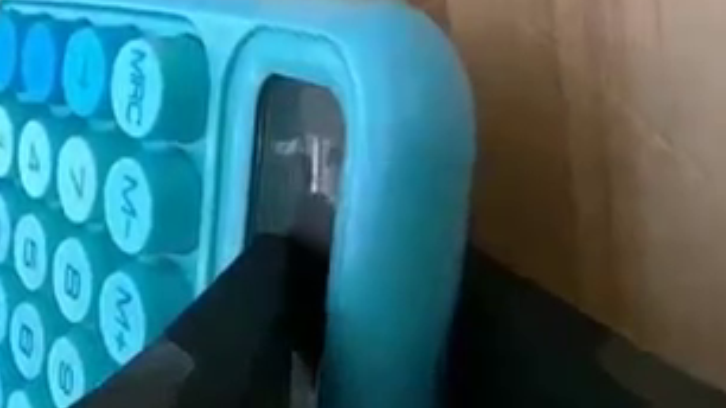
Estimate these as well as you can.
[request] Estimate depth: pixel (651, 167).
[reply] 91 mm
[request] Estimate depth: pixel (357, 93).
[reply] 83 mm
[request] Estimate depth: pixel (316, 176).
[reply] 97 mm
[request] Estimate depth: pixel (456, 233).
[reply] 86 mm
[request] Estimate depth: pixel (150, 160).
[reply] 110 mm
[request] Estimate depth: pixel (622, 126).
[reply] 93 mm
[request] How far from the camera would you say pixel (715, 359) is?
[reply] 89 mm
